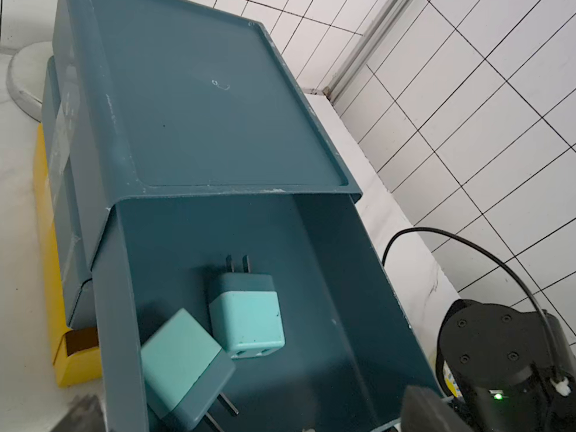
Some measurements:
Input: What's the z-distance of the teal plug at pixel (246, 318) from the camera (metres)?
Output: It's about 0.235 metres away.
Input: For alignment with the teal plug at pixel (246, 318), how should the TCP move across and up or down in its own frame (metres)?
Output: In the gripper's own frame, pointing the fingers straight at the teal plug at pixel (246, 318) calls for a shift of 0.002 metres right and 0.085 metres down.
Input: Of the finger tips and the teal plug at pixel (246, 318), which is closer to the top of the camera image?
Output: The teal plug at pixel (246, 318) is nearer the top of the camera image than the finger tips.
